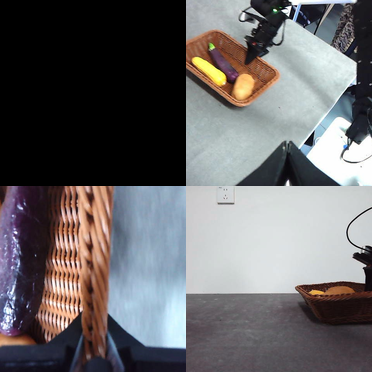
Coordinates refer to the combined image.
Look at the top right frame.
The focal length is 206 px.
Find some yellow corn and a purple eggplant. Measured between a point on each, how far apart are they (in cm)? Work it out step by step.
Yellow corn: pixel (209, 71), depth ≈ 59.1 cm
Purple eggplant: pixel (222, 63), depth ≈ 64.6 cm
Difference across the image ≈ 3.9 cm
Depth difference = 64.6 - 59.1 = 5.5 cm
Total distance = √(difference across the image² + depth difference²) = √(3.9² + 5.5²) = 6.7 cm
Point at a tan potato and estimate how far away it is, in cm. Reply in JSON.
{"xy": [243, 86], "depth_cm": 61.1}
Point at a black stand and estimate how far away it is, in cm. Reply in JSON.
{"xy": [365, 64], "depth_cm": 52.9}
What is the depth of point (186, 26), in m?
0.77
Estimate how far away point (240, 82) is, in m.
0.62
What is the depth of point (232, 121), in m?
0.58
